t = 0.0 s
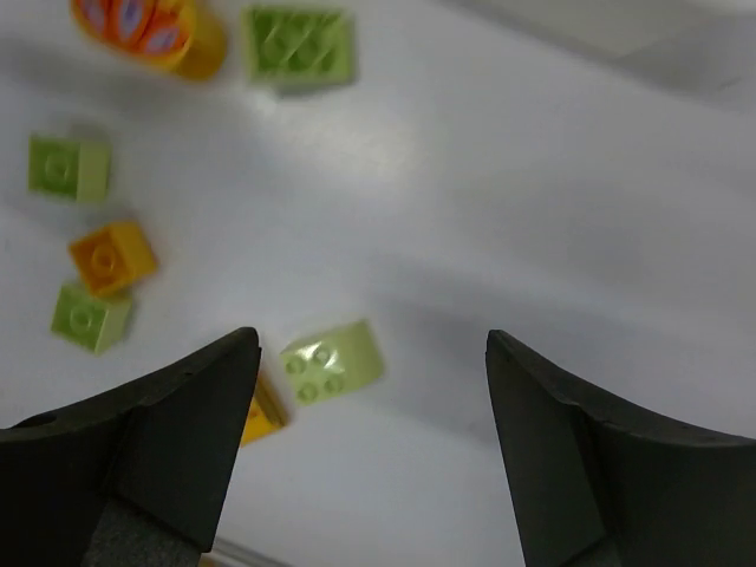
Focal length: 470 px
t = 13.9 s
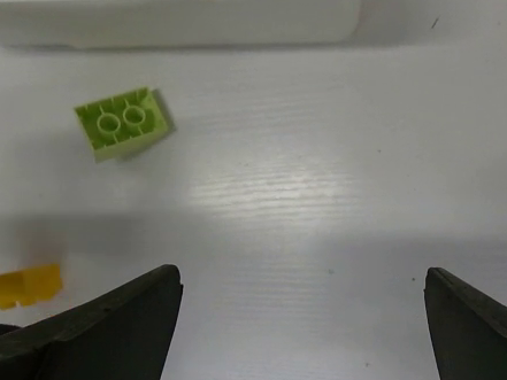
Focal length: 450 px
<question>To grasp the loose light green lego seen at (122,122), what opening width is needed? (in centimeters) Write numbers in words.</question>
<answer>Four centimetres</answer>
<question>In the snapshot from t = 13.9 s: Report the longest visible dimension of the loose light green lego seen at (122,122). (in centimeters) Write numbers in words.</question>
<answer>Five centimetres</answer>
